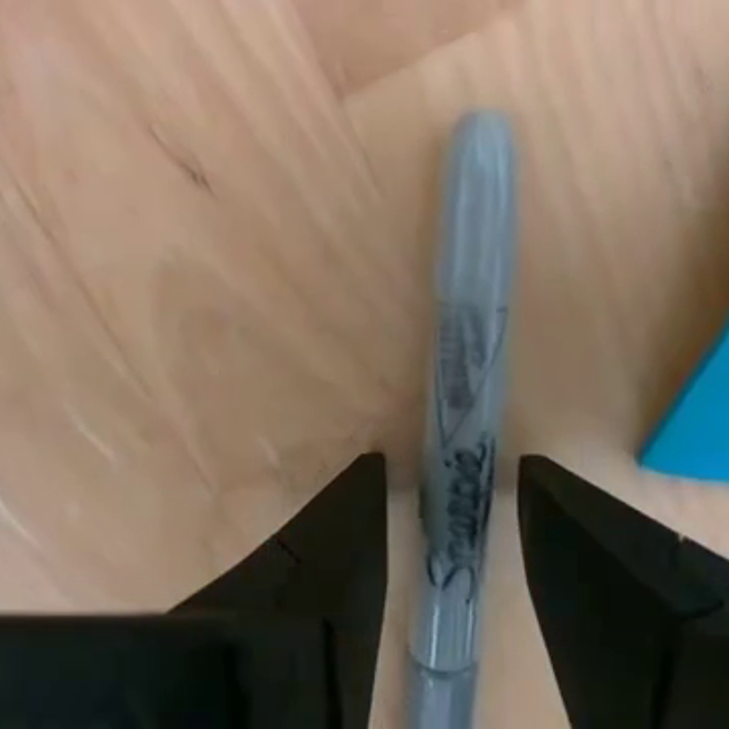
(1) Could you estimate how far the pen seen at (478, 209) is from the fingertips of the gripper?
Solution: Around 4.4cm
